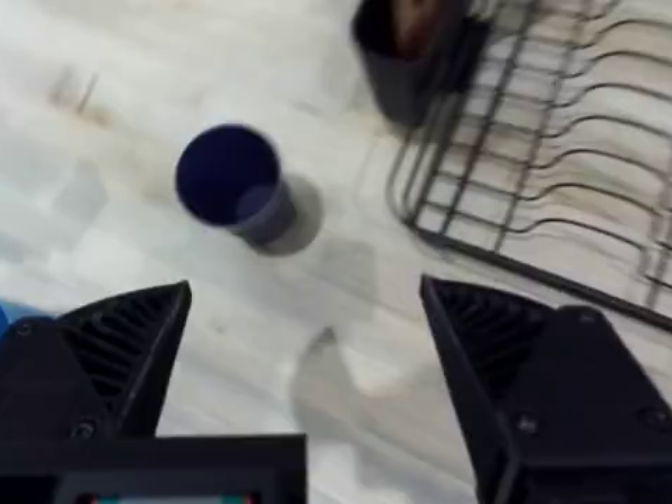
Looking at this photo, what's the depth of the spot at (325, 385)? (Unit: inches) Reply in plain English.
The spot at (325, 385) sits about 16.1 inches away.
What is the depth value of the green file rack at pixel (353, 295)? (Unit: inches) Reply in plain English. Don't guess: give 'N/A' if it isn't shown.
N/A
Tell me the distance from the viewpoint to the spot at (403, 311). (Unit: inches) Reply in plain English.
The spot at (403, 311) sits about 16.3 inches away.
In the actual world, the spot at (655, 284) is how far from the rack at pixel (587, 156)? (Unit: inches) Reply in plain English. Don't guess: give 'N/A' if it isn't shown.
I'd say 4.3 inches.
